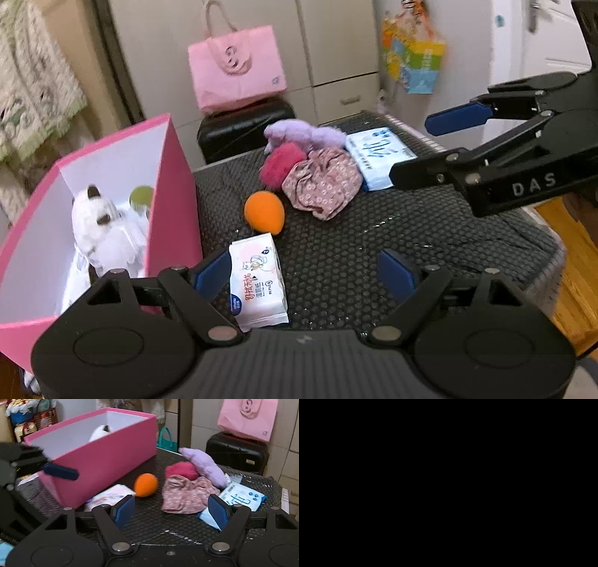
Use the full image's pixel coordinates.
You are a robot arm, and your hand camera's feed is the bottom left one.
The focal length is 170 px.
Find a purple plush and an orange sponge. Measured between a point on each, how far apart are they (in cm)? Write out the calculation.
Purple plush: pixel (204, 467), depth ≈ 32.0 cm
Orange sponge: pixel (145, 485), depth ≈ 30.1 cm
Gap in the image plane ≈ 11.5 cm
Depth gap = 32.0 - 30.1 = 1.9 cm
Total distance = √(gap in the image plane² + depth gap²) = √(11.5² + 1.9²) = 11.7 cm
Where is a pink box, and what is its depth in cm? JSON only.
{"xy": [109, 459], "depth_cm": 31.9}
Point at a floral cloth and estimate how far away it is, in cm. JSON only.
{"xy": [188, 495], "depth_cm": 28.1}
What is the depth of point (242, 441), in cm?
88.1
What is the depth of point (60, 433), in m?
0.38
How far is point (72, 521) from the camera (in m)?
0.07
